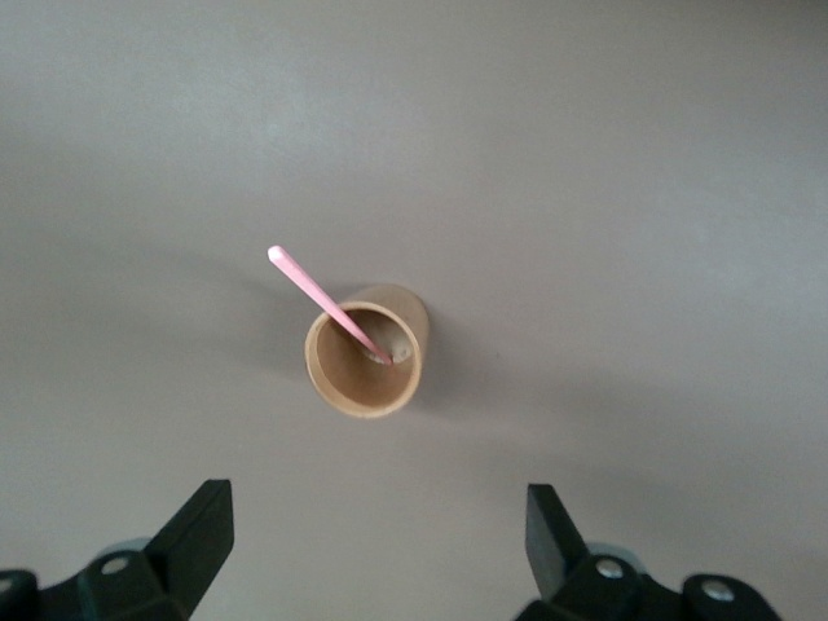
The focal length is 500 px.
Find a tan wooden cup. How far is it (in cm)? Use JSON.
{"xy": [366, 388], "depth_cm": 39.7}
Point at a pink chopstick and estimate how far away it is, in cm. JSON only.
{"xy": [277, 255], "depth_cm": 25.4}
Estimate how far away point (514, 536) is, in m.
0.492
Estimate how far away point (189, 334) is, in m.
0.481
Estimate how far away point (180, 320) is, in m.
0.479
